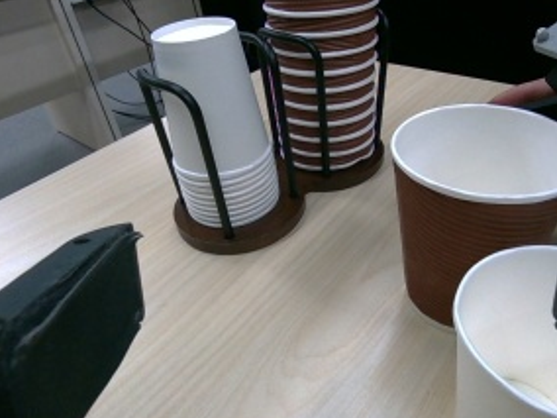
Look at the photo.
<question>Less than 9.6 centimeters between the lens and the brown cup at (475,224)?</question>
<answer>no</answer>
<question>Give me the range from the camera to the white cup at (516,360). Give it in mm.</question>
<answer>202 millimeters</answer>
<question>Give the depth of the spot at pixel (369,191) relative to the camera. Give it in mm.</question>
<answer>358 millimeters</answer>
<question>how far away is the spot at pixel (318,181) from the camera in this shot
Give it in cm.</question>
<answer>35.9 centimeters</answer>
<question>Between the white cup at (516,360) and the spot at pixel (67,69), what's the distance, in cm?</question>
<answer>163.6 centimeters</answer>
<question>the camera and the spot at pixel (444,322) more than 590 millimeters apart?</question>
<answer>no</answer>
